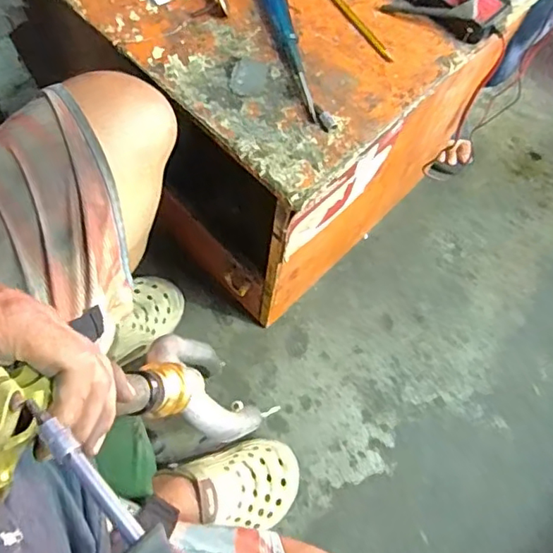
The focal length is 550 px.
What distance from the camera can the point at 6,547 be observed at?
0.890ft

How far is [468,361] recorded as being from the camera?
96.3cm

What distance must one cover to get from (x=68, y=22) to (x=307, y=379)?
0.651 meters

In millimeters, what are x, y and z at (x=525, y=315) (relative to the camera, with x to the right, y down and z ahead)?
(434, 64, 996)

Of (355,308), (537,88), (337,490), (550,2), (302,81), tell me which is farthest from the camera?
(537,88)

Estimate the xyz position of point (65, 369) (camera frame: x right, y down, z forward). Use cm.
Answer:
(-10.9, 4.7, 28.7)

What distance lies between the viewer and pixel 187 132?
92.0 centimetres

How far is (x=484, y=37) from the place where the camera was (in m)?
0.595

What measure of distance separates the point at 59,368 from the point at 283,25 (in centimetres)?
44.0

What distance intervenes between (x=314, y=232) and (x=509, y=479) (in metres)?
0.542

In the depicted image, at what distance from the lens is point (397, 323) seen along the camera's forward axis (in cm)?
98.2

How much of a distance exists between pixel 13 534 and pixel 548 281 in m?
0.978

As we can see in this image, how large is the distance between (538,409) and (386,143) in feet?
1.852

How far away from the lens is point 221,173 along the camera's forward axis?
94.7cm

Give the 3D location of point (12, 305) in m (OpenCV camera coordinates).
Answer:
(-0.141, 0.015, 0.293)

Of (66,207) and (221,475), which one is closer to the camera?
(66,207)

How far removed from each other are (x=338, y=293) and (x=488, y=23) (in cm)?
52.2

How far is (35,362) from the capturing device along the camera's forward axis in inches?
11.28

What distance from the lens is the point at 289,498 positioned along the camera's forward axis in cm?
83.3

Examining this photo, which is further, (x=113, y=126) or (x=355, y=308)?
(x=355, y=308)

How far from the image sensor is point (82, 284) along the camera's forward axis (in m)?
0.477

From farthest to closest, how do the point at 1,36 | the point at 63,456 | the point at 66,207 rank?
1. the point at 1,36
2. the point at 66,207
3. the point at 63,456

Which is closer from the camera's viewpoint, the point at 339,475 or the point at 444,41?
the point at 444,41
